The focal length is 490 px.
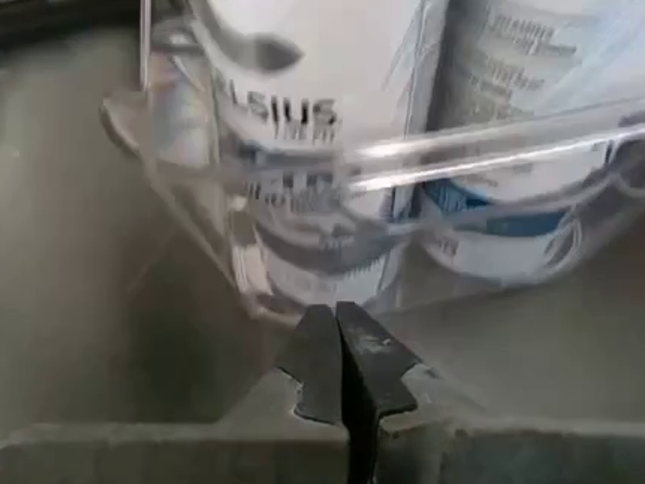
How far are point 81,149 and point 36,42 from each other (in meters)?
0.126

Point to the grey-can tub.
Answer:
[288, 288]

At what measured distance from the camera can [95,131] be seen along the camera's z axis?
272 millimetres

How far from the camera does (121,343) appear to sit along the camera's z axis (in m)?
0.199

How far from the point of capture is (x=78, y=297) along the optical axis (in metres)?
0.213

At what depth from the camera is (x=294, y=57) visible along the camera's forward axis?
9.6 centimetres

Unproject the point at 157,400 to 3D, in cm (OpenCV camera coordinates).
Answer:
(-6.5, 6.2, 18.4)

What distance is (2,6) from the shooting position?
0.305 meters

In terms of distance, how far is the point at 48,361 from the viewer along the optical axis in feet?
0.640

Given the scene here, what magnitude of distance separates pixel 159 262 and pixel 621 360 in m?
0.191

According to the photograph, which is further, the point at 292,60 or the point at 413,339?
the point at 413,339

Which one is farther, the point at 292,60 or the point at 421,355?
the point at 421,355

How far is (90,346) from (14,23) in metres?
0.250

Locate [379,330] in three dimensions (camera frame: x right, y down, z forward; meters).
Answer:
(0.010, 0.016, 0.090)

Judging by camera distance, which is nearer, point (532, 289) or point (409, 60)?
point (409, 60)

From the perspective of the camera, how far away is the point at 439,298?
0.661 feet

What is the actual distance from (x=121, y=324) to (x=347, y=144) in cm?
14.4

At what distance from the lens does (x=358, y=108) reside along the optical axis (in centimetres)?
10.5
